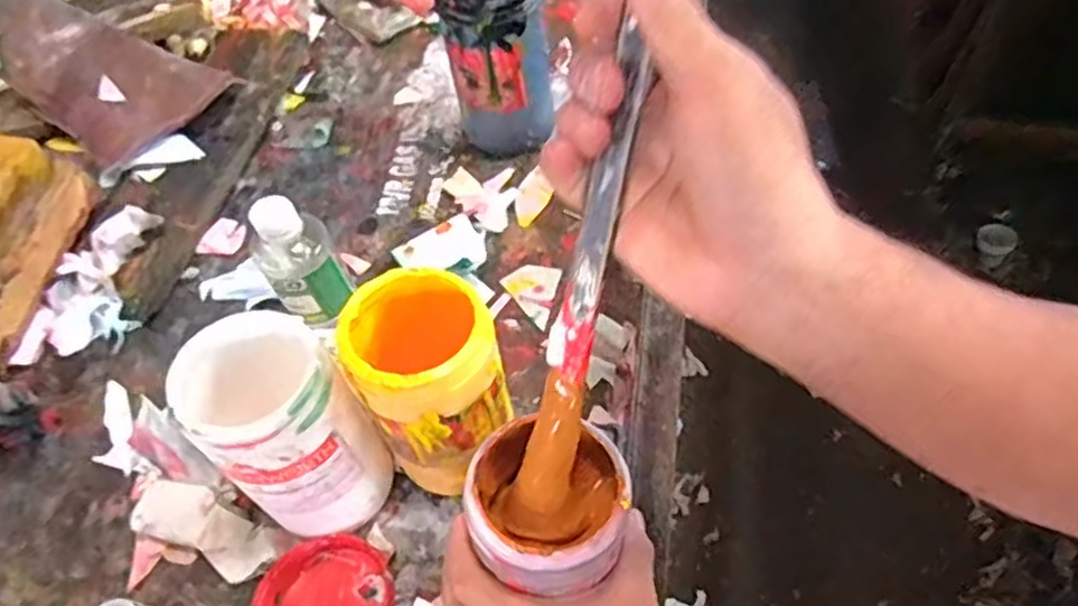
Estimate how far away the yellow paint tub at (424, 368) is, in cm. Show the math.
Endpoints: (348, 299), (462, 489)
Real size ~ 15.7 cm
Size in the image = sqrt((462 - 348)**2 + (489 - 299)**2) = 222 px
Focal length ~ 750 px
Depth = focal length * real size / size in the image = 750 * 15.7 / 222 = 53.0 cm
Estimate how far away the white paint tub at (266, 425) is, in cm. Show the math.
Endpoints: (219, 319), (353, 532)
Real size ~ 17.1 cm
Size in the image = sqrt((353 - 219)**2 + (532 - 319)**2) = 252 px
Depth = focal length * real size / size in the image = 750 * 17.1 / 252 = 50.9 cm
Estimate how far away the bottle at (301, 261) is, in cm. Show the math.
Endpoints: (259, 198), (337, 317)
Real size ~ 11.7 cm
Size in the image = sqrt((337 - 259)**2 + (317 - 198)**2) = 142 px
Depth = focal length * real size / size in the image = 750 * 11.7 / 142 = 61.8 cm
